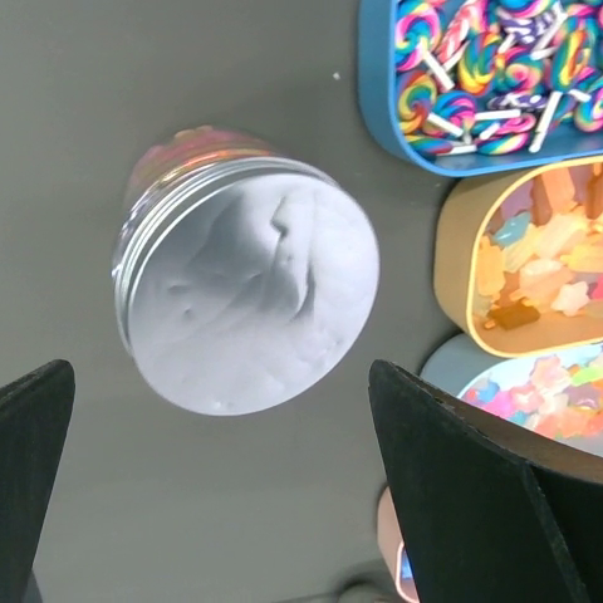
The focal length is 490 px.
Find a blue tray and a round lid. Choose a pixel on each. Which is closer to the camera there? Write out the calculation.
Blue tray: at (567, 143), depth ≈ 22.9 cm
Round lid: at (254, 289), depth ≈ 14.9 cm
Depths: 14.9 < 22.9
Closer: round lid
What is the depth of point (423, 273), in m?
0.28
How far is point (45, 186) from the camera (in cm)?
22.9
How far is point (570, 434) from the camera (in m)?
0.33
